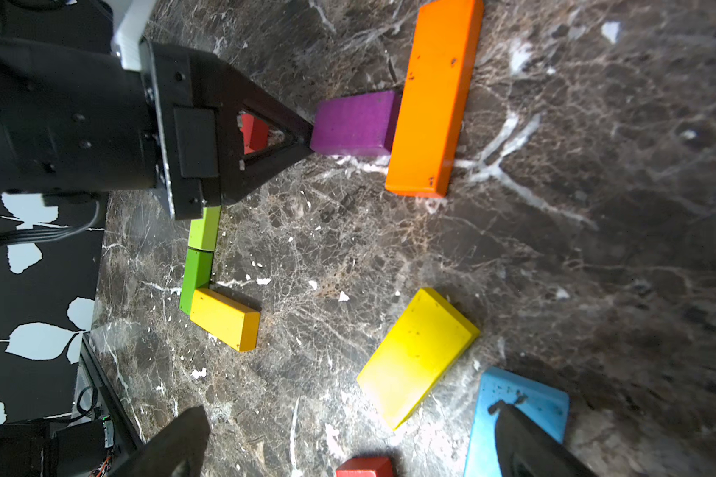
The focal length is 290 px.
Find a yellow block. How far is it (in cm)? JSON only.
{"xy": [432, 333], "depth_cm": 13.0}
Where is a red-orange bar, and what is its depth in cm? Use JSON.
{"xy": [449, 20], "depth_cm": 13.6}
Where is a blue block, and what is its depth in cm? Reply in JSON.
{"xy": [545, 405], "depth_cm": 10.2}
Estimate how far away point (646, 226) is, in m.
0.100
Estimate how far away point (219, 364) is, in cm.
26.9
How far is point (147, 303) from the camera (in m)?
0.396
